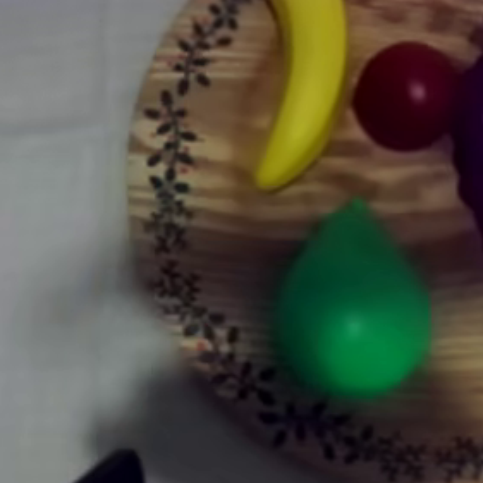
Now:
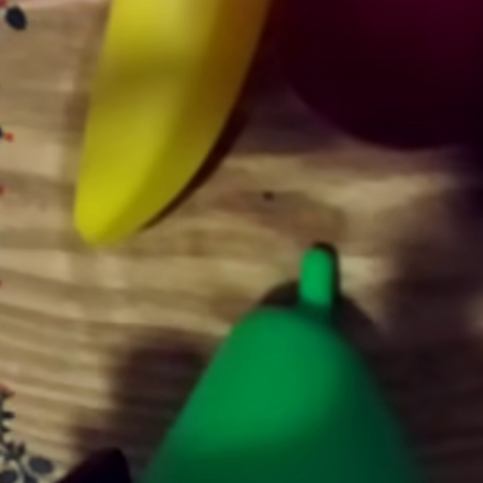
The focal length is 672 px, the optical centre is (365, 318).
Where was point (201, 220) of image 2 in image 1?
[309, 187]
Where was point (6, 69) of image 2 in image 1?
[197, 105]
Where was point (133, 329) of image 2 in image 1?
[270, 239]
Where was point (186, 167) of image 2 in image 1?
[317, 152]
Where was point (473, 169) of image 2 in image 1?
[435, 162]
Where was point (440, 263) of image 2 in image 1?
[422, 205]
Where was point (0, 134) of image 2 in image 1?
[196, 138]
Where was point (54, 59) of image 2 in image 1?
[226, 103]
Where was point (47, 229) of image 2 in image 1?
[225, 188]
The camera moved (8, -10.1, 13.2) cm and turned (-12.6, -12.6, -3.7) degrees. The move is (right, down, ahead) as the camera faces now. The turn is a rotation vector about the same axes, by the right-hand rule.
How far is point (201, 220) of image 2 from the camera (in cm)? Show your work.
Match in image 1: (309, 187)
Lens distortion: small
With the camera's turn undone = (309, 187) rotated by (12.6, 12.6, 3.7) degrees = (474, 23)
Disparity in x = 474 − 201 = 273 px
Pixels from centre = 474 − 365 = 109 px
Depth = (focal length × move right − pixels from centre × move ahead) ÷ disparity = (672 × 8 − 109 × 13.2) ÷ 273 = (5376 − 1438.8) ÷ 273 = 3937.2 ÷ 273 = 14.4 cm
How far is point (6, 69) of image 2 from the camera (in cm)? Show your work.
Match in image 1: (197, 105)
Lens distortion: too large to triangulate
Depth by eye ≈ 13.6 cm
